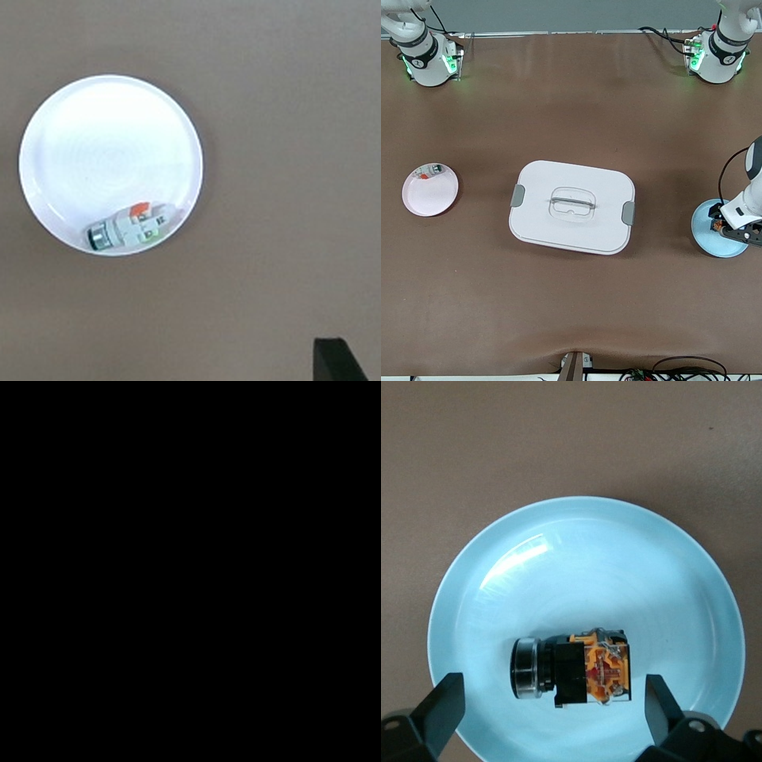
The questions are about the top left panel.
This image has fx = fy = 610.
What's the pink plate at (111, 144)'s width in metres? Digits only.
0.185

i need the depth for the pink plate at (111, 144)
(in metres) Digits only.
0.622

